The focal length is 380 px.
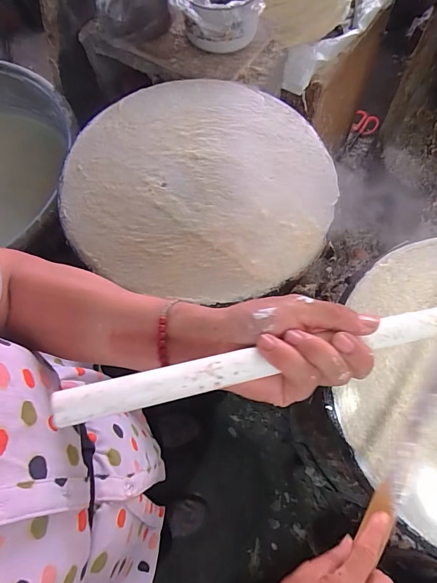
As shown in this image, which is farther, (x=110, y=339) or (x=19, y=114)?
(x=19, y=114)

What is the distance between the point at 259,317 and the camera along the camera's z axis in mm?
247

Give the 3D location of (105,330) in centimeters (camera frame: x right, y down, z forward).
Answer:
(-8.5, 3.0, 29.3)

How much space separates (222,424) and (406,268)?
82.2 centimetres

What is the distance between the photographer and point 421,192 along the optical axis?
108.2cm

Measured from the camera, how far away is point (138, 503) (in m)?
0.395

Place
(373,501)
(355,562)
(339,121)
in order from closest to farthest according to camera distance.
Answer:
(355,562)
(373,501)
(339,121)

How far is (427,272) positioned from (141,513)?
441 mm

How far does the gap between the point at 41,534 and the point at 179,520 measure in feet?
3.162

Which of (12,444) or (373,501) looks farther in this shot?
(373,501)

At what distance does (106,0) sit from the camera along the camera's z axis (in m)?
0.639

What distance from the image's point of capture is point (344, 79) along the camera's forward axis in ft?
3.213

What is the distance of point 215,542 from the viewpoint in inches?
43.09

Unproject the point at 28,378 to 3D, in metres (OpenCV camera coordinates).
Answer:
(-0.134, 0.062, 0.276)

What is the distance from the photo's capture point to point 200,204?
51.6 cm

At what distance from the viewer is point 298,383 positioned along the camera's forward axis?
23.5cm

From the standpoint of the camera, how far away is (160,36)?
703mm

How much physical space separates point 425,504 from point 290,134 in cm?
50.8

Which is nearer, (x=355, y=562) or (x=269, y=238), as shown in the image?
(x=355, y=562)

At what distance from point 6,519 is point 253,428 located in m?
0.855

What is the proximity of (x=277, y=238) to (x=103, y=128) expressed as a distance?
0.310 meters

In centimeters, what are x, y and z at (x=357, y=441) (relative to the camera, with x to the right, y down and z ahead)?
(15.7, 16.9, 42.2)

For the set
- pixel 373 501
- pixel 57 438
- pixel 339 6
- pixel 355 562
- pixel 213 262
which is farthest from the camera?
pixel 339 6
